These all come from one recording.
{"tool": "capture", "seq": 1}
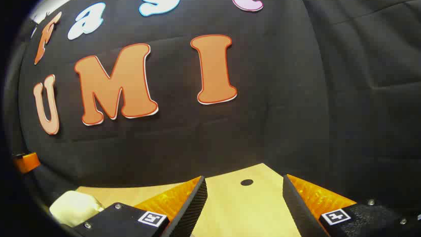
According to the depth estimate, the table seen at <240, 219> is 40.2 centimeters from the camera.
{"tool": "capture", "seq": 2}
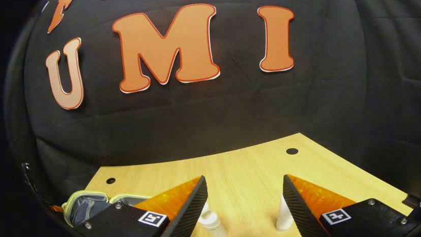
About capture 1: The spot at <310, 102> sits 67.4 centimeters from the camera.
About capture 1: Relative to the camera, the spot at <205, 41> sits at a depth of 60.6 centimeters.
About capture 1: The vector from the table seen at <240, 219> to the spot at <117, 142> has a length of 56.7 centimeters.
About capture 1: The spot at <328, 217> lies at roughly 5.5 centimeters from the camera.
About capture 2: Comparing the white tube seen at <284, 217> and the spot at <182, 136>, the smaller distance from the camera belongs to the white tube seen at <284, 217>.
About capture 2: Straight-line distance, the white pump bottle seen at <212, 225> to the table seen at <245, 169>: 36.7 centimeters.
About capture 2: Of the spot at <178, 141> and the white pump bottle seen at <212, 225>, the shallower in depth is the white pump bottle seen at <212, 225>.
